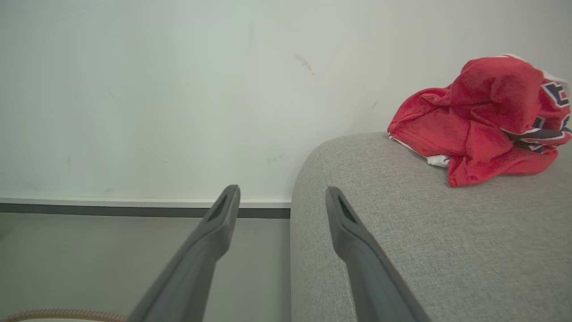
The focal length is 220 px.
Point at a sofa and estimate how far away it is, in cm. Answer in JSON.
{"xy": [402, 250], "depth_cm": 17.2}
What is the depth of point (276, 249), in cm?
54.6
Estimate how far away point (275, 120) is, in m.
0.50
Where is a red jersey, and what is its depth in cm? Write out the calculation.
Pixel: (482, 116)
Edge pixels: (469, 60), (490, 178)
Apparent span = √((490 − 469)² + (178 − 60)²) = 120 px
Physical span ≈ 11.7 cm
Depth = focal length × physical span / apparent span = 220 × 11.7 / 120 = 21.4 cm
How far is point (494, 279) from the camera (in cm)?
13.8
